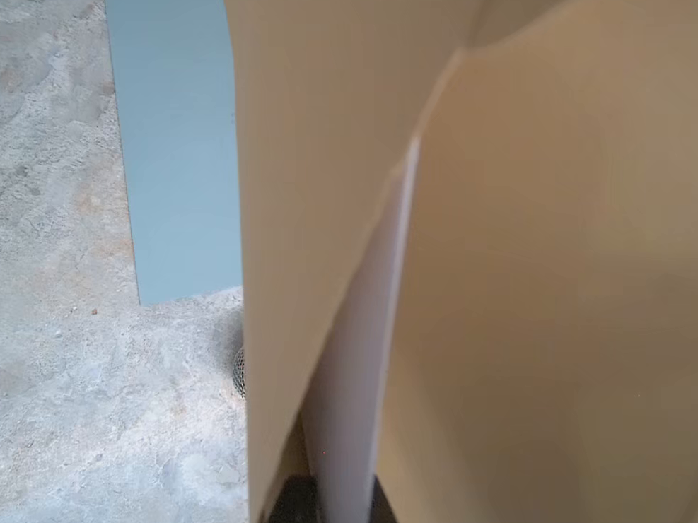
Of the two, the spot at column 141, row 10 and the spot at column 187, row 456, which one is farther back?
Of the spot at column 141, row 10 and the spot at column 187, row 456, the one with the larger depth is the spot at column 187, row 456.
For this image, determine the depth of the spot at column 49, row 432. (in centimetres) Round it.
In this image, the depth of the spot at column 49, row 432 is roughly 31 centimeters.
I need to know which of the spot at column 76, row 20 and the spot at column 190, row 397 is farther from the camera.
Seen from the camera, of the spot at column 76, row 20 and the spot at column 190, row 397 the further one is the spot at column 190, row 397.
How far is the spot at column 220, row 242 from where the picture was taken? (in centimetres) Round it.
The z-distance from the camera to the spot at column 220, row 242 is 35 centimeters.
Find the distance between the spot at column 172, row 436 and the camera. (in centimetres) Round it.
Looking through the camera, the spot at column 172, row 436 is about 36 centimeters away.
